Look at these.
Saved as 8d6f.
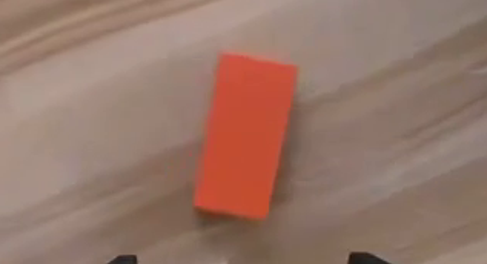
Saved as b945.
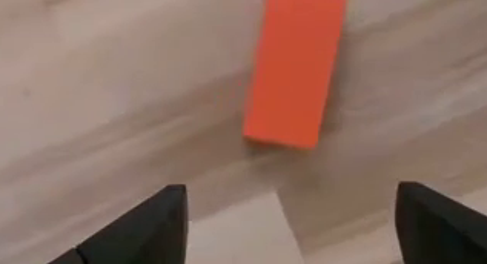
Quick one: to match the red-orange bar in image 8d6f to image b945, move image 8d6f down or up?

up

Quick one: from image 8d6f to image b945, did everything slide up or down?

up

